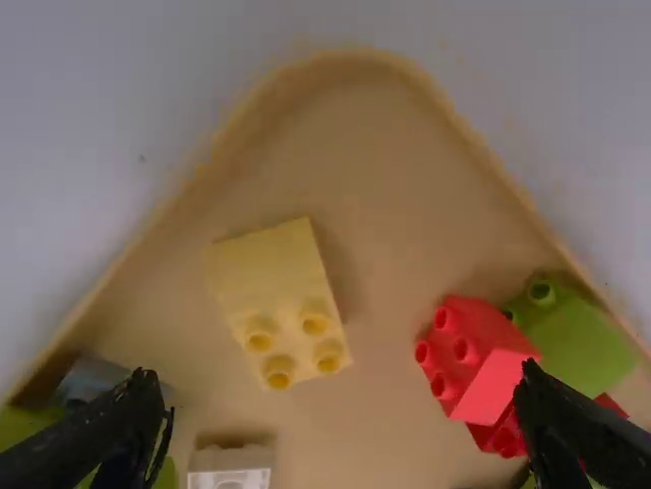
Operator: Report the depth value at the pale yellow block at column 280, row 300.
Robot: The camera is 115 millimetres from the pale yellow block at column 280, row 300.
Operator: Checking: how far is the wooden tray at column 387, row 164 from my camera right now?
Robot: That's 121 millimetres.
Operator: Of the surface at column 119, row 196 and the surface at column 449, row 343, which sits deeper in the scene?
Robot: The surface at column 449, row 343, by depth.
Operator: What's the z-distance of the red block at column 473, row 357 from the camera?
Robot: Its depth is about 125 millimetres.
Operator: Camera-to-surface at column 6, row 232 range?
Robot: 114 millimetres from the camera.
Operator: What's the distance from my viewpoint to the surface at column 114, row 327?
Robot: 131 millimetres.
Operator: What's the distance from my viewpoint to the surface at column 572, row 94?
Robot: That's 128 millimetres.
